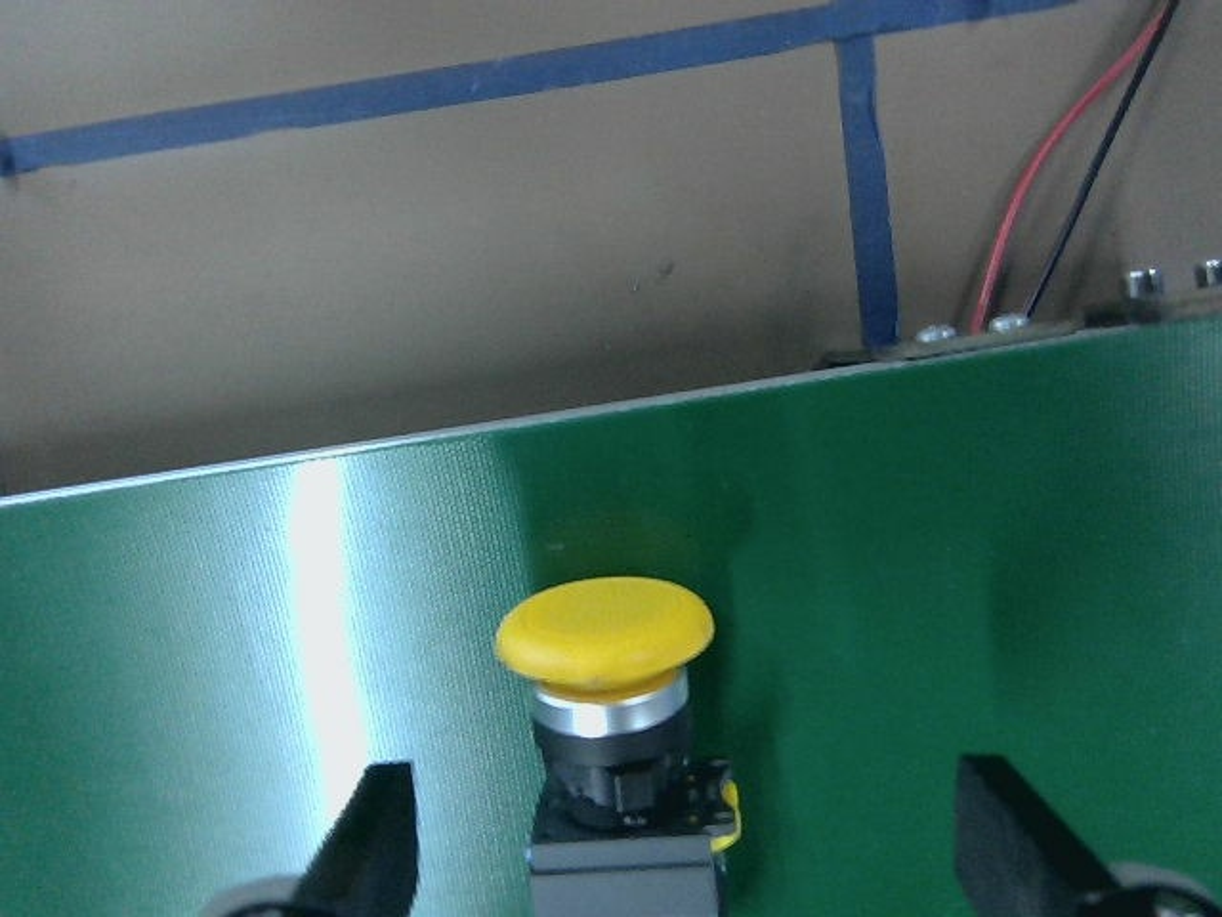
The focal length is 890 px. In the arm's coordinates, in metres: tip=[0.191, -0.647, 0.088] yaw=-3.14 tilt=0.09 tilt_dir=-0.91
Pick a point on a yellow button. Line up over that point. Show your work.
Yellow button: pixel (606, 660)
Going straight down, the gripper lands at: (680, 773)
Error right in the image ≈ -0.012 m
Error up in the image ≈ 0.023 m
Image right, in the arm's axes = (cos(yaw), sin(yaw)) = (cos(-3.14), sin(-3.14)) = (-1.000, -0.002)
Image up, in the arm's axes = (-sin(yaw), cos(yaw)) = (0.002, -1.000)
Move = error right × image right + error up × image up = -0.012 × (-1.000, -0.002) + 0.023 × (0.002, -1.000) = (0.012, -0.023) m
Goal = tip + move = (0.191, -0.647) + (0.012, -0.023) = (0.203, -0.670) m
Length of the move = √(0.012² + (-0.023)²) = 0.026 m
Already lined up (within 0.02 m)? 0.026 ≥ 0.02, so no
